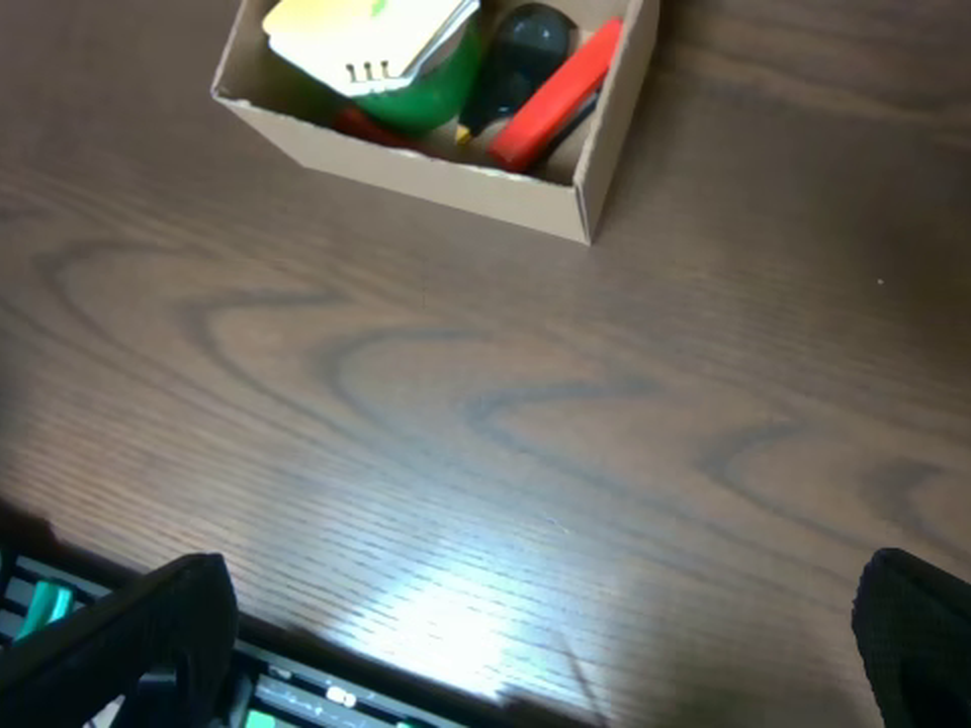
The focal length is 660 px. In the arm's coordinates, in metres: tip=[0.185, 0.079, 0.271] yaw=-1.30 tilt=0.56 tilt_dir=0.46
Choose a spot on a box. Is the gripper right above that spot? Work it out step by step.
Box: pixel (553, 203)
Spot straight below the gripper: (601, 485)
Gap right in the image ~ -0.020 m
Gap up in the image ~ 0.138 m
Image right, in the arm's axes = (cos(yaw), sin(yaw)) = (cos(-1.30), sin(-1.30)) = (0.267, -0.964)
Image up, in the arm's axes = (-sin(yaw), cos(yaw)) = (0.964, 0.267)
Move = gap right * image right + gap up * image up = -0.020 * (0.267, -0.964) + 0.138 * (0.964, 0.267) = (0.128, 0.056) m
Goal = tip + move = (0.185, 0.079) + (0.128, 0.056) = (0.313, 0.135) m
Length of the move = sqrt(0.128**2 + 0.056**2) = 0.140 m
Lined up (within 0.02 m)? 0.140 >= 0.02, so no
